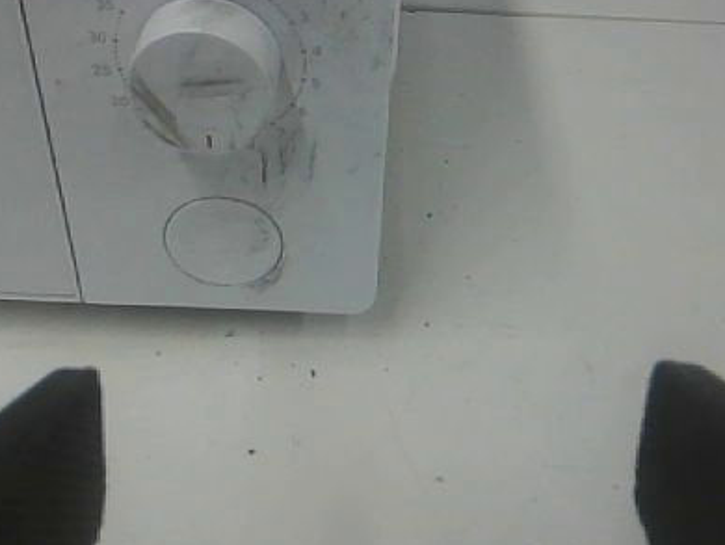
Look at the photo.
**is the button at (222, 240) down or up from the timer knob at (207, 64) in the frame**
down

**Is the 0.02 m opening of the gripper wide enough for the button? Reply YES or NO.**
NO

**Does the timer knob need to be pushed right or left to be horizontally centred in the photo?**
right

